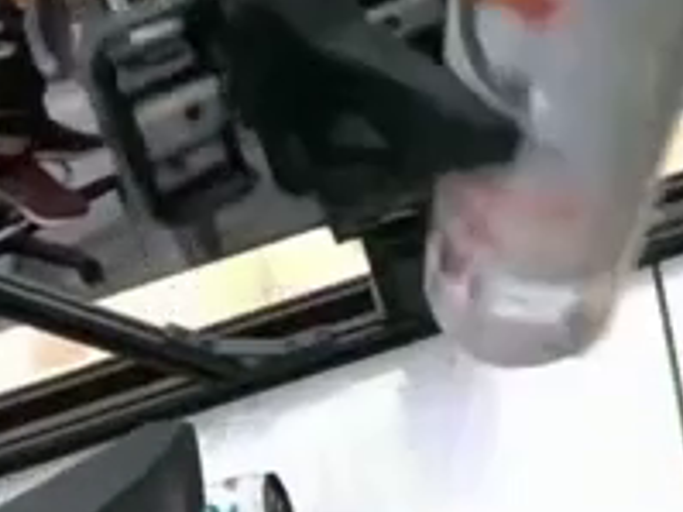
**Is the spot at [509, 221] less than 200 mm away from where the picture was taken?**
no

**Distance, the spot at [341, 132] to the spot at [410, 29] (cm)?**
approx. 3.8 cm

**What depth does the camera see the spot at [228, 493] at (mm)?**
approx. 592 mm

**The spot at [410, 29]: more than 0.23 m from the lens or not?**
yes

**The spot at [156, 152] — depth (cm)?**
approx. 29.1 cm

